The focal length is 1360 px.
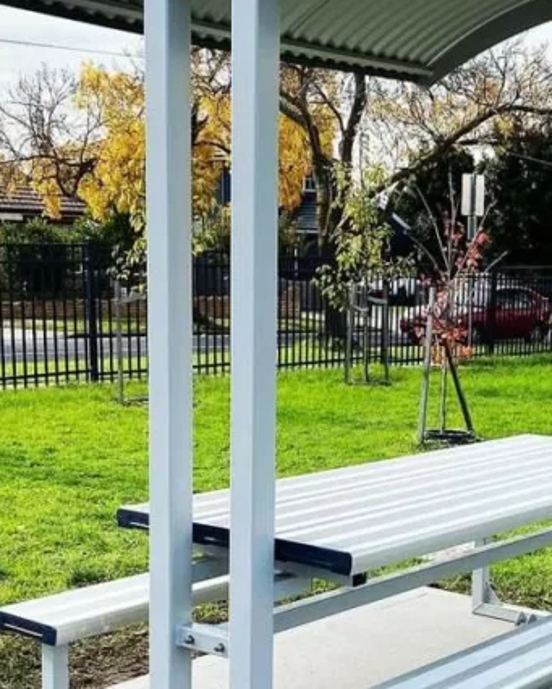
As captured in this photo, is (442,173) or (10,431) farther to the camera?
(442,173)

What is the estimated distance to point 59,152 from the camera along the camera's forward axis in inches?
1651

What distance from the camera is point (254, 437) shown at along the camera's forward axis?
3519 millimetres

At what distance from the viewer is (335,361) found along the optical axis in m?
19.7

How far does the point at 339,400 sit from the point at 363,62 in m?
9.25

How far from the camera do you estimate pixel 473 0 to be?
5603mm

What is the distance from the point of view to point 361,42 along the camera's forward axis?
18.9 feet

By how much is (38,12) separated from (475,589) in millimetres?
3074

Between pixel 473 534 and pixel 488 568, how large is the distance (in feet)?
6.81

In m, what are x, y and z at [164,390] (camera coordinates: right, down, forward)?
(-0.30, 0.13, 3.73)

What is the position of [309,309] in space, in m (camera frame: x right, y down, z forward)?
(0.53, -0.52, 21.10)

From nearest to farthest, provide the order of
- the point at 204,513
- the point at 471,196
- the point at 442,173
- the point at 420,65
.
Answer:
the point at 204,513, the point at 420,65, the point at 471,196, the point at 442,173

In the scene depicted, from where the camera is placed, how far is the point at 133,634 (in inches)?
234

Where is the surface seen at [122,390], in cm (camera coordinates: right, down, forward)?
(-160, 50, 1441)

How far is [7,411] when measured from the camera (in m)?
13.4

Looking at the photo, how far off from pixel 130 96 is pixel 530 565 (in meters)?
23.7

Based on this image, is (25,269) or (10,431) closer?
(10,431)

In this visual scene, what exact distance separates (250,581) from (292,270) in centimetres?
1601

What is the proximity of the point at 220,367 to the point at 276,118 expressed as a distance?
14683mm

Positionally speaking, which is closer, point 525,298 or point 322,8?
point 322,8

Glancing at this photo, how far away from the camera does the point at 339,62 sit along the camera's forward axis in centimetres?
581

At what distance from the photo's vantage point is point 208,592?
4.21m

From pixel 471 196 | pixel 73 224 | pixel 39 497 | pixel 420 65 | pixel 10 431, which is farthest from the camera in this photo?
pixel 73 224
